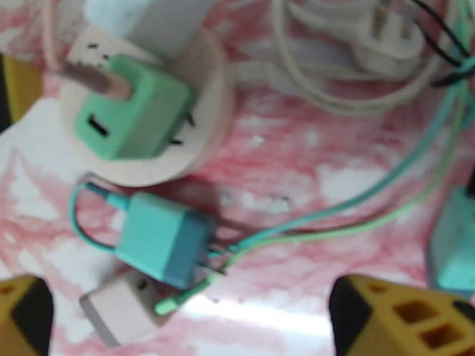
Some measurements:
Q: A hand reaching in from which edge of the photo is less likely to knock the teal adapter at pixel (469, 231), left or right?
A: left
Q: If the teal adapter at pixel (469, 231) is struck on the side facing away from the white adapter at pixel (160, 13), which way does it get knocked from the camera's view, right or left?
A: left
